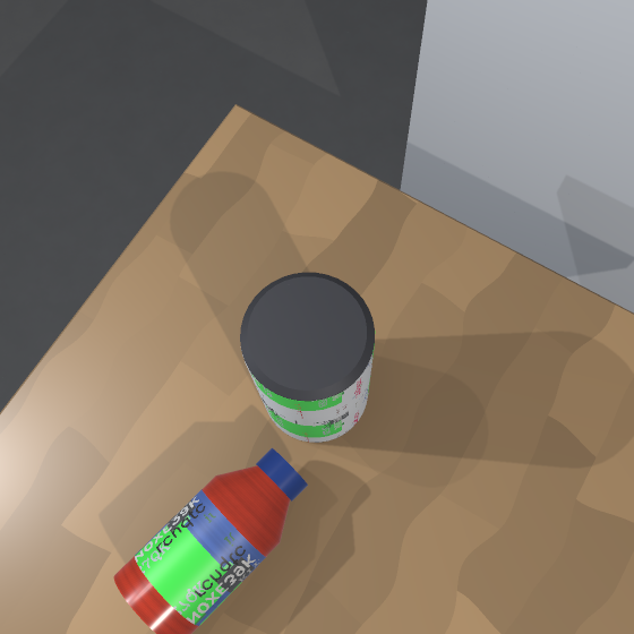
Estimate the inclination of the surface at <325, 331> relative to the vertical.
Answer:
90 degrees.
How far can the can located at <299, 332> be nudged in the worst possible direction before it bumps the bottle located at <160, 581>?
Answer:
14 mm.
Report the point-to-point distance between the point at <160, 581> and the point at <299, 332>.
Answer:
153 mm.
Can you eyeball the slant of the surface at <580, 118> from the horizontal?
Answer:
90 degrees.
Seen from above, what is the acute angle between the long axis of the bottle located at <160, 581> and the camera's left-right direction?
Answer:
45 degrees.
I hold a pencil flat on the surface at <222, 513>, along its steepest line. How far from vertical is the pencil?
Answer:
81 degrees.
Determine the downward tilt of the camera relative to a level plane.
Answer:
71 degrees.
